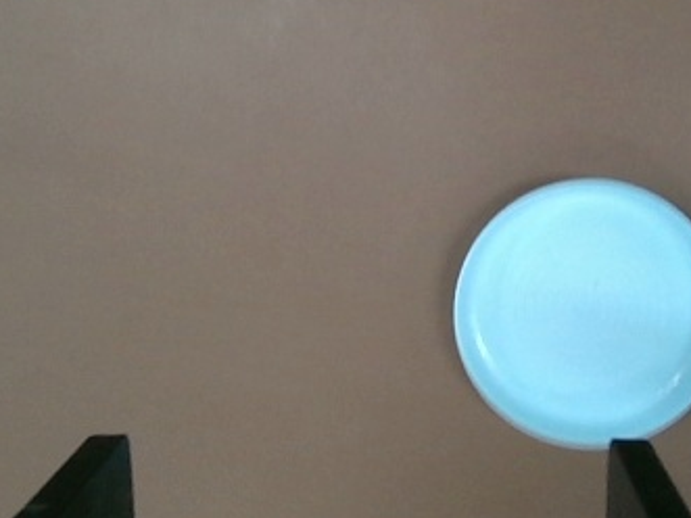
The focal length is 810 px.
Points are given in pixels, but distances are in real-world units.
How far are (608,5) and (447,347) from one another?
268mm

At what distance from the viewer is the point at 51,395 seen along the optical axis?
0.66 metres

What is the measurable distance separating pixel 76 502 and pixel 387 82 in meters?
0.47

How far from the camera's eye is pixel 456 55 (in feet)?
1.82

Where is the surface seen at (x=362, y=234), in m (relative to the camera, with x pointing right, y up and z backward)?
(0.013, 0.019, -0.592)

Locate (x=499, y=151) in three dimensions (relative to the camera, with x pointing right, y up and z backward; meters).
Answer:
(0.110, 0.076, -0.561)

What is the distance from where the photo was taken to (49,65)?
0.62 m

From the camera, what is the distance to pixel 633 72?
0.53 meters

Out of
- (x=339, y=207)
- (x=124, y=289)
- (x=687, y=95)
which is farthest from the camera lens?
(x=124, y=289)

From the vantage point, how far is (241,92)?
0.59 metres

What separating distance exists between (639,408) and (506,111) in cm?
22.9

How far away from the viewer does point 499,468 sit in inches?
23.70

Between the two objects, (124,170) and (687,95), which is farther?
(124,170)

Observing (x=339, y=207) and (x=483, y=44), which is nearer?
(x=483, y=44)

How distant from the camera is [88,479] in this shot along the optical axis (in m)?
0.14

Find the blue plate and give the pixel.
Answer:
[591,314]

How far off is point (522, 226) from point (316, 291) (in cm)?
15.9

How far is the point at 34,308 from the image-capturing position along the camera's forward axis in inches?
25.75
